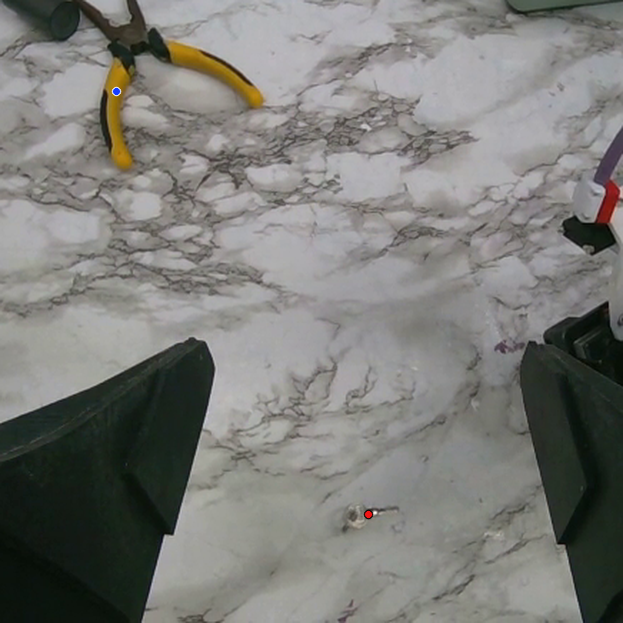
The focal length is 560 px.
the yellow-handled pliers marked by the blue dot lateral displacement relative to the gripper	Left 18.2 cm.
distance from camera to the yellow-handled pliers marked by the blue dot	38.2 cm.
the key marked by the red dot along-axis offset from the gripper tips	3.5 cm.
